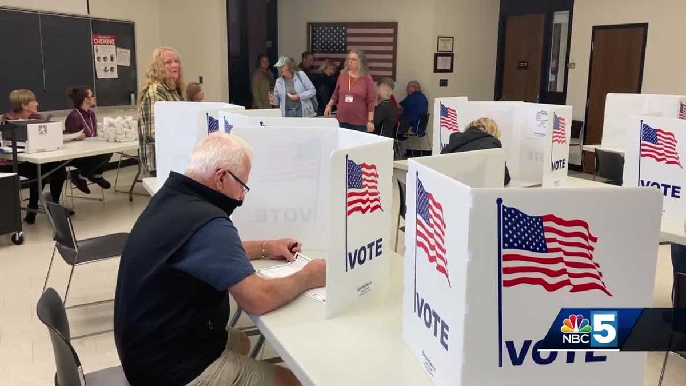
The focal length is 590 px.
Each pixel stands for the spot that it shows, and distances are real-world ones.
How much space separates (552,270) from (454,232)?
0.70 ft

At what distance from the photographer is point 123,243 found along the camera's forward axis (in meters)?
3.34

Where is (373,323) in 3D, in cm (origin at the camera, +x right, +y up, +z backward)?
(9, -38, -170)

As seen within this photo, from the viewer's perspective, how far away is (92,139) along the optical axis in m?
5.64

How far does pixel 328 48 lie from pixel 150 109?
558 centimetres

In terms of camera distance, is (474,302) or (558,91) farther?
(558,91)

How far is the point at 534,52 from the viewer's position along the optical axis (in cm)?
875

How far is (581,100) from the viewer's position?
26.0ft

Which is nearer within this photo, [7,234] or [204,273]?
[204,273]

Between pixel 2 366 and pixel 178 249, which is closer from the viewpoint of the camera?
pixel 178 249

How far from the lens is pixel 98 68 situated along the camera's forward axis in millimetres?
7191

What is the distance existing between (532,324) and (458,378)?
7.5 inches

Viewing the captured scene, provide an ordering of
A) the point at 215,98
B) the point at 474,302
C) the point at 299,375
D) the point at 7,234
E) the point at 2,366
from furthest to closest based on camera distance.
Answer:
the point at 215,98 > the point at 7,234 > the point at 2,366 > the point at 299,375 > the point at 474,302

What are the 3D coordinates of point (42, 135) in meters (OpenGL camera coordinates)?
(-2.43, 0.47, -4.77)

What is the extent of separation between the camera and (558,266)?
120cm

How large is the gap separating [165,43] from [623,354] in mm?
7966

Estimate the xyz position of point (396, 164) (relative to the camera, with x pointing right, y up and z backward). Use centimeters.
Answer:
(38, 20, -421)

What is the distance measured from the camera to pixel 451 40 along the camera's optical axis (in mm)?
8703

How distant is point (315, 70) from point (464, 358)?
27.3ft

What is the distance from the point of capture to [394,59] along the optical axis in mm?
8875

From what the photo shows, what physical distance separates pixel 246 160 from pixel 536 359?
1030mm

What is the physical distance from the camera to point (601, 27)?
7555 millimetres

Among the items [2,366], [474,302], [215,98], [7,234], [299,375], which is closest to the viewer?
[474,302]
